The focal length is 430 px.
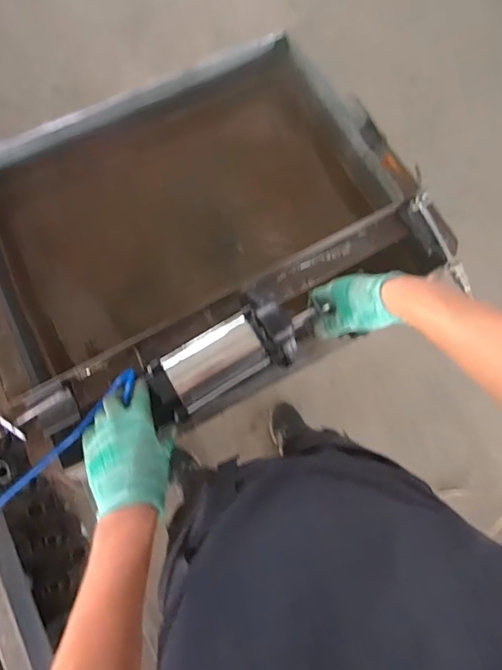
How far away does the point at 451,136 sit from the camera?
72.22 inches

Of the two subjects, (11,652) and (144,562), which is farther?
(11,652)

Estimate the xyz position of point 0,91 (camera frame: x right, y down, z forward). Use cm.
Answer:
(-95.9, -92.9, 145.3)

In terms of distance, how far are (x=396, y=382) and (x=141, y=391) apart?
106.9 centimetres

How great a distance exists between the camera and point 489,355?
457 millimetres

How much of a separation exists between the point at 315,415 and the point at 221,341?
989 millimetres

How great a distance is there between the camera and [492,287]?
5.512ft

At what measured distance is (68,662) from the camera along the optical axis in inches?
15.51

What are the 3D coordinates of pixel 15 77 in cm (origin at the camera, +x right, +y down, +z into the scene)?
(-91.0, -99.2, 146.6)

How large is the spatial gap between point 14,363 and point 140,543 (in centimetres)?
36.4

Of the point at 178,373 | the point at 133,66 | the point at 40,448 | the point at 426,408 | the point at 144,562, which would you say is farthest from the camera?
the point at 133,66

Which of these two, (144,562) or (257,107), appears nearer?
(144,562)

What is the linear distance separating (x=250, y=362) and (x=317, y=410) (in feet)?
3.13

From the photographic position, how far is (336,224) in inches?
39.73

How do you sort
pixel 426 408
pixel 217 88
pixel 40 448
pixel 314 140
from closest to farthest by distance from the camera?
pixel 40 448 → pixel 217 88 → pixel 314 140 → pixel 426 408

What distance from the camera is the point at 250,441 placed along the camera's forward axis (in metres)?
1.50

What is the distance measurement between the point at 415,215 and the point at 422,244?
0.163 ft

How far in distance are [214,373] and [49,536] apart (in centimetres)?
98.2

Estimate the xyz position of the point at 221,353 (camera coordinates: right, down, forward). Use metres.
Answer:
(-0.043, 0.022, 0.593)

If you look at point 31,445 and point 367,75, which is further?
point 367,75

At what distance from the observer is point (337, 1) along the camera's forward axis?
1.68 meters

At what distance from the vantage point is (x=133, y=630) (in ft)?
1.39

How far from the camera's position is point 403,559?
29.8 cm
